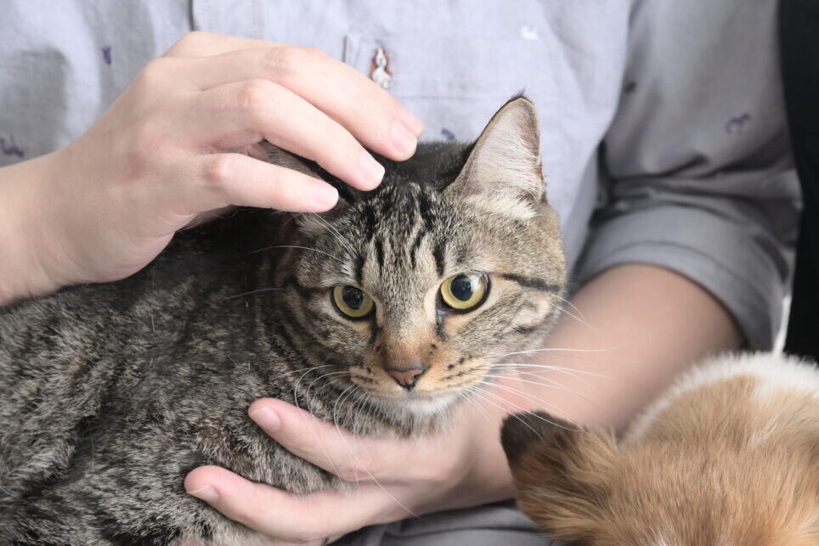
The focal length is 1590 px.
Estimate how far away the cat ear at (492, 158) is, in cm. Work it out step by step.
Edges: (519, 95), (519, 218)
Actual size ≈ 4.8 cm
Size in pixels = 218 - 95 = 123 px
Depth = focal length × actual size / size in pixels = 1590 × 4.8 / 123 = 62.0 cm
